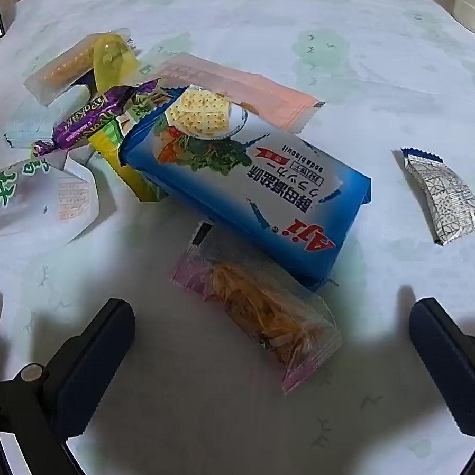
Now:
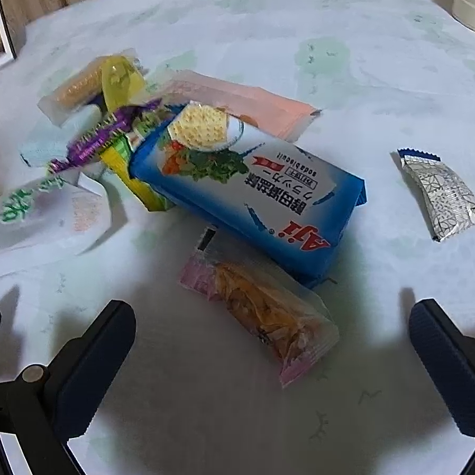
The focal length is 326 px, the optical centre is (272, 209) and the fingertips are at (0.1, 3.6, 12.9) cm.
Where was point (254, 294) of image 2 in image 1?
[255, 297]
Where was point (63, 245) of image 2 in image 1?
[46, 235]
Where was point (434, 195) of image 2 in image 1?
[438, 198]
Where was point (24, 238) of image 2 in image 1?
[5, 226]
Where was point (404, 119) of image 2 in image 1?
[405, 118]
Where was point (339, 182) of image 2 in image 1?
[346, 180]
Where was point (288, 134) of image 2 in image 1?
[290, 126]
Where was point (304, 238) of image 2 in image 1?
[309, 237]
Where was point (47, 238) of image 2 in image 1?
[30, 226]
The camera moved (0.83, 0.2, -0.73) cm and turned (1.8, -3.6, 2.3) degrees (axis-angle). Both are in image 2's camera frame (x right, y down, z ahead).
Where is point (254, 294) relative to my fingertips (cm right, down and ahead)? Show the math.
Match in image 1: (255, 297)
Lens distortion: small
Without the rotation = (255, 297) rotated by (-1.8, 3.6, -2.3) degrees = (279, 308)
Parallax in x = 279 − 254 = 25 px
Pixels from centre = 279 − 272 = 7 px
Depth = (focal length × move right − pixels from centre × move ahead) / parallax = (326 × 0.83 − 7 × (-0.73)) / 25 = (270.58 − (-5.11)) / 25 = 275.69 / 25 = 11.0 cm
Right of the camera = (x − centre x) × depth / focal length = (254 − 272) × 11.0 / 326 = -0.6 cm
Down from the camera = (y − centre y) × depth / focal length = (294 − 209) × 11.0 / 326 = 2.9 cm
From the fingertips = (right, down, depth) − fingertips = (-0.6, 2.9, 11.0) − (0.1, 3.6, 12.9) = (-0.7, -0.7, -1.9) cm
Between the fingers? maybe
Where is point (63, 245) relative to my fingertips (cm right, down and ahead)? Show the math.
Match in image 1: (46, 235)
Lens distortion: too large to triangulate
Depth by eye ≈ 12.3 cm
Right of the camera ≈ -9.3 cm
Down from the camera ≈ 1.6 cm
From the fingertips = (right, down, depth) − fingertips = (-9.3, 1.6, 12.3) − (0.1, 3.6, 12.9) = (-9.4, -2.0, -0.6) cm
Between the fingers? no
